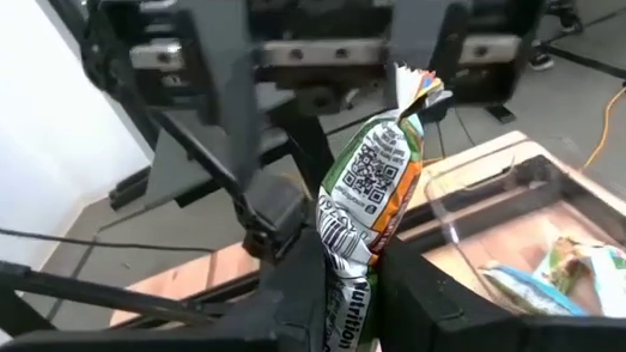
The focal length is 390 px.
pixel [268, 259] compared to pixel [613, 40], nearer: pixel [268, 259]
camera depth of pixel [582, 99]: 7 ft
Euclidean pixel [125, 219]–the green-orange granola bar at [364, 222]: 11 ft
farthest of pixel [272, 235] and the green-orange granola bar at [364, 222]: pixel [272, 235]
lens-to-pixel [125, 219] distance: 10 ft
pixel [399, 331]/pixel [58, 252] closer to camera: pixel [399, 331]
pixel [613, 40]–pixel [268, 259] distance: 9 ft
